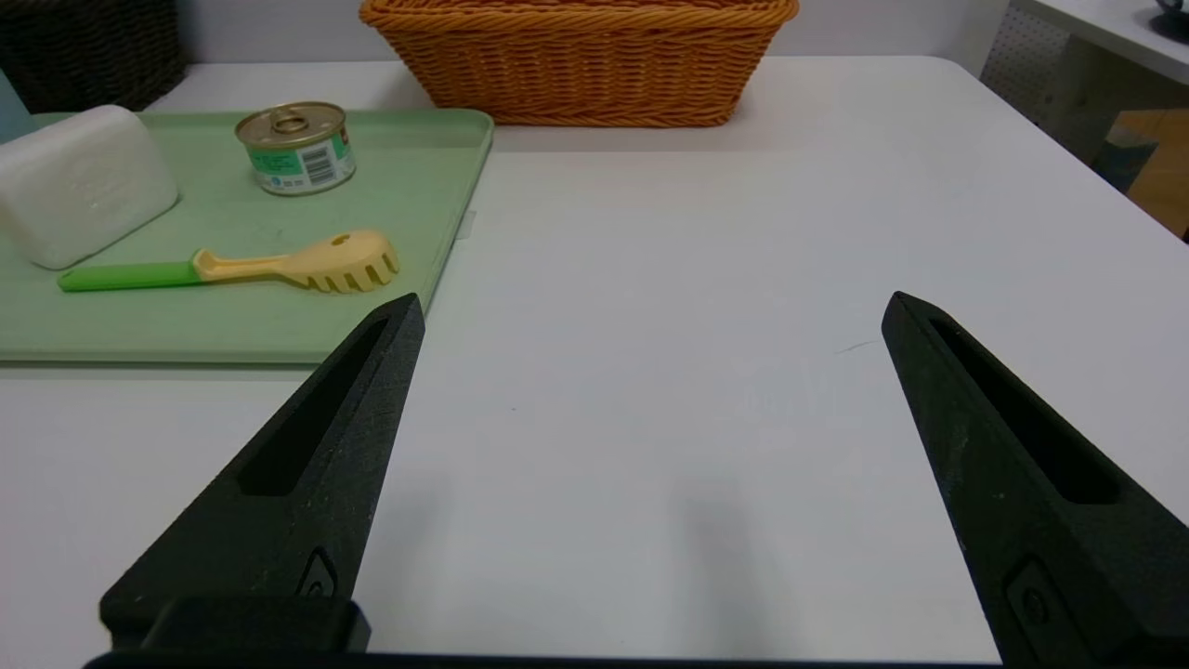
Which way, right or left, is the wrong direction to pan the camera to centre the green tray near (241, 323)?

right

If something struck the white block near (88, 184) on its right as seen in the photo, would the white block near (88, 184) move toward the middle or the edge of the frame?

the edge

